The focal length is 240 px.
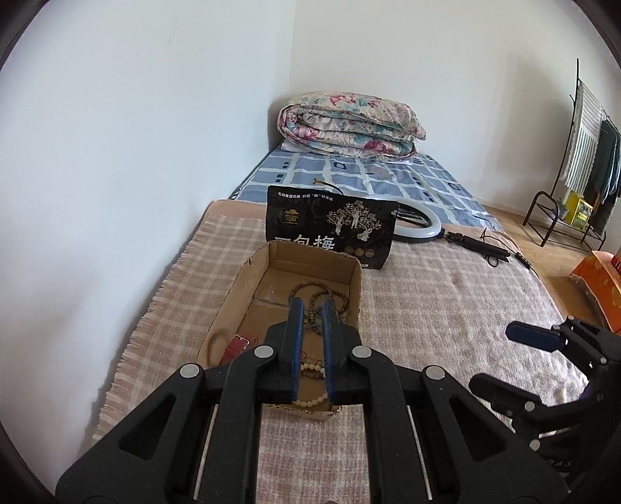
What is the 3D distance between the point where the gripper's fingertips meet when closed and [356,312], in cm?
20.6

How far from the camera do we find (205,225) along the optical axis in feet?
1.74

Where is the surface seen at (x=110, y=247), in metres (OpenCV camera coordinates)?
(-0.296, 0.005, 0.259)

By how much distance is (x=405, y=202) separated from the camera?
0.72 m

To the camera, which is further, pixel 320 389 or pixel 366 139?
pixel 366 139

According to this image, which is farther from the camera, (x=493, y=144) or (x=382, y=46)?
(x=493, y=144)

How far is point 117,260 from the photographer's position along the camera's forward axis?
27.8cm

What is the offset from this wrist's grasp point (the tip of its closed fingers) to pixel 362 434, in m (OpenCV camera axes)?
(0.064, 0.201, 0.093)

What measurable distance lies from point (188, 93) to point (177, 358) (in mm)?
494

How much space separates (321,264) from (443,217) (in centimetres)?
53.3

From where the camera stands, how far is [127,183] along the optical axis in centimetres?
28.1

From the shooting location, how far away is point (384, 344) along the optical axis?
33.5cm

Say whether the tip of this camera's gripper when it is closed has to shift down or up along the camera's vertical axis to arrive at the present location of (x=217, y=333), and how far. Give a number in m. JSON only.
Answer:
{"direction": "down", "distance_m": 0.081}

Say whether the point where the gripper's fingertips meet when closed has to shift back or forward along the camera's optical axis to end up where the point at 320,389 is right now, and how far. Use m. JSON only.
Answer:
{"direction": "forward", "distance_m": 0.139}

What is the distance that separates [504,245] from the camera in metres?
0.59

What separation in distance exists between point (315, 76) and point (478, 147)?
4.369 feet

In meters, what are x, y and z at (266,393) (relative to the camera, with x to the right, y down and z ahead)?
(-0.015, 0.049, 0.067)

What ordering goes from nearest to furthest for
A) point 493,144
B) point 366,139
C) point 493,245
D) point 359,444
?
point 359,444, point 493,245, point 366,139, point 493,144

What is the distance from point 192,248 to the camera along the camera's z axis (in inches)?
18.34

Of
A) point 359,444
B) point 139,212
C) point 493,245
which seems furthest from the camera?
point 493,245

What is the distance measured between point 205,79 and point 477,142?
1.87 m

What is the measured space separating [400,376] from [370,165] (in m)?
1.11

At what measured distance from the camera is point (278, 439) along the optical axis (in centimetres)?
21.3

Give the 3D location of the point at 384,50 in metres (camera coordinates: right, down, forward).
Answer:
(0.474, -1.272, 1.125)

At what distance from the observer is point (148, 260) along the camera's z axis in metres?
0.36

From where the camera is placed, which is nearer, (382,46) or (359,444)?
(359,444)

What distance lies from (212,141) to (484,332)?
2.491 feet
